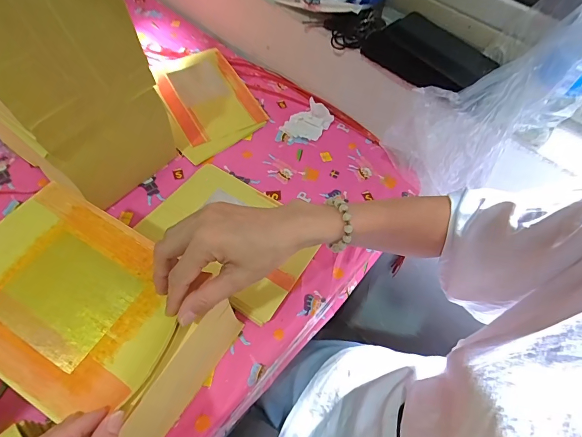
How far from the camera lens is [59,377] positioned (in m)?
0.290

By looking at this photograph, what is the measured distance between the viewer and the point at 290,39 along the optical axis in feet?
2.144

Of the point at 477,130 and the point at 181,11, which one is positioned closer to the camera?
the point at 477,130

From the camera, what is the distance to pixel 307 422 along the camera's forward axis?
21.41 inches

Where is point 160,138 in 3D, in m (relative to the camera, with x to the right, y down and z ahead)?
(-0.199, -0.122, 0.536)

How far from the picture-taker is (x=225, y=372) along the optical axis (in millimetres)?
419

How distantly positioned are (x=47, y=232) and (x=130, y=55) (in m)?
0.223

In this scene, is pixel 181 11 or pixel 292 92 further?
pixel 181 11

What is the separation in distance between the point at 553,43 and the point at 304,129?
1.185 ft

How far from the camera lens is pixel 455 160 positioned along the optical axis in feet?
1.734

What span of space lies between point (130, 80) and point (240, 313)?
324 millimetres

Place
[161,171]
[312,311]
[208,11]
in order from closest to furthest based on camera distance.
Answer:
[312,311]
[161,171]
[208,11]

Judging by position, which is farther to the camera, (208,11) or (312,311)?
(208,11)

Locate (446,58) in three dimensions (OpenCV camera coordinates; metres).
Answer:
(0.261, -0.269, 0.592)

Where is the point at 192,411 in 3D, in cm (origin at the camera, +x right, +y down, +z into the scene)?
(-11.1, 21.7, 39.6)

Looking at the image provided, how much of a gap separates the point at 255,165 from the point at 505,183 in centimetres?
38.9

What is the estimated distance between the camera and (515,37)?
18.90 inches

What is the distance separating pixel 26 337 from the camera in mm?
303

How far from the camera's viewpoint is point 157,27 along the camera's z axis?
79.2 cm

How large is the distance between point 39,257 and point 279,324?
0.895 feet

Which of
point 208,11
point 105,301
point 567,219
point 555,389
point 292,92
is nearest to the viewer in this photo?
point 555,389

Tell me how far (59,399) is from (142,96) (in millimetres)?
359

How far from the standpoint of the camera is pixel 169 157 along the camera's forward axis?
22.85 inches
